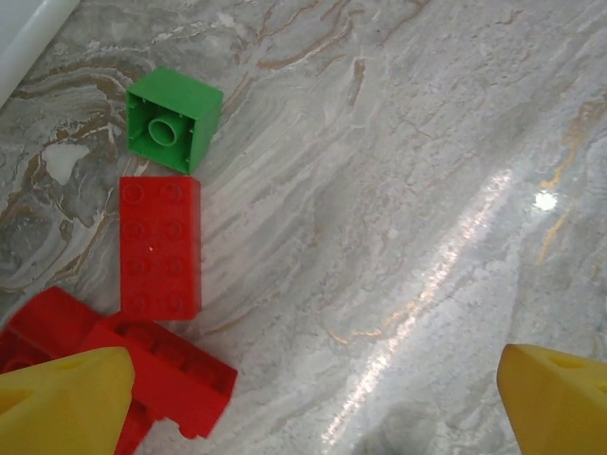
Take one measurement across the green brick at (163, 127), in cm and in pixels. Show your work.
Real size ≈ 4.1 cm
Edges: (150, 159), (185, 75)
Apparent size = √((185 − 150)² + (159 − 75)²) = 91 px
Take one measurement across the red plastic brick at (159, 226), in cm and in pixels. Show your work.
Real size ≈ 6.2 cm
Edges: (159, 177), (161, 318)
Apparent size = √((161 − 159)² + (318 − 177)²) = 141 px
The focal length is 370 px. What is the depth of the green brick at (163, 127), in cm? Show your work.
Depth = focal length × real size ÷ apparent size = 370 × 4.1 ÷ 91 = 16.7 cm
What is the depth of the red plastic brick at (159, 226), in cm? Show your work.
Depth = focal length × real size ÷ apparent size = 370 × 6.2 ÷ 141 = 16.3 cm
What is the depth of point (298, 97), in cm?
18.6
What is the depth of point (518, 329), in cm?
19.5
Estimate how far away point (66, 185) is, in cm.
17.8
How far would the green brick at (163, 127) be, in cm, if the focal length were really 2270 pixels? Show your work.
Depth = focal length × real size ÷ apparent size = 2270 × 4.1 ÷ 91 = 102.3 cm
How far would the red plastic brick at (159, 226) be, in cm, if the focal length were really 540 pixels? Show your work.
Depth = focal length × real size ÷ apparent size = 540 × 6.2 ÷ 141 = 23.7 cm
